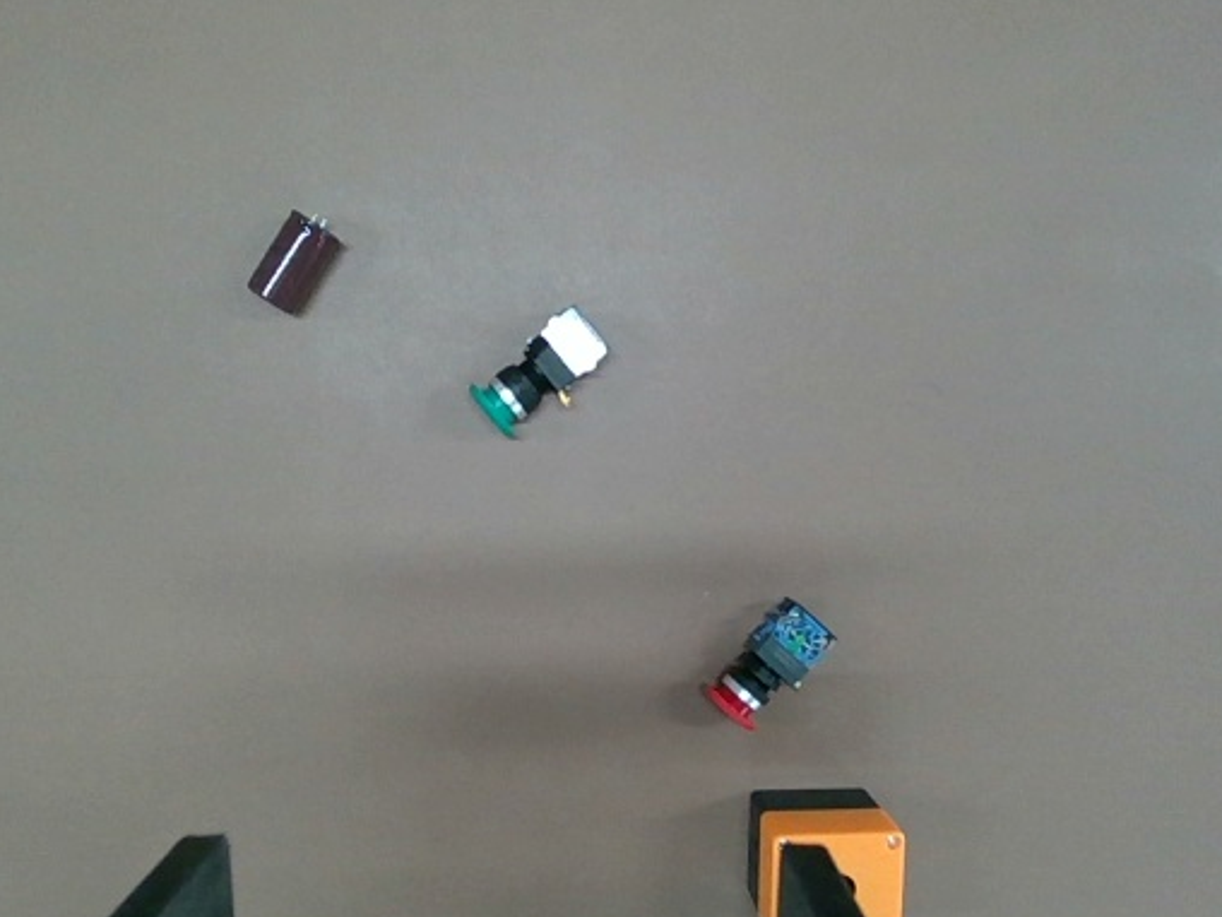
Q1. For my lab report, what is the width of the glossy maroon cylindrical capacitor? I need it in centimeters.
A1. 3.3 centimeters

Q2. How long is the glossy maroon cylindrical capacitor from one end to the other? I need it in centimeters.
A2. I make the glossy maroon cylindrical capacitor about 5.3 centimeters.

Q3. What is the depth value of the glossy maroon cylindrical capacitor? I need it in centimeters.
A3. The depth is 51.4 centimeters.

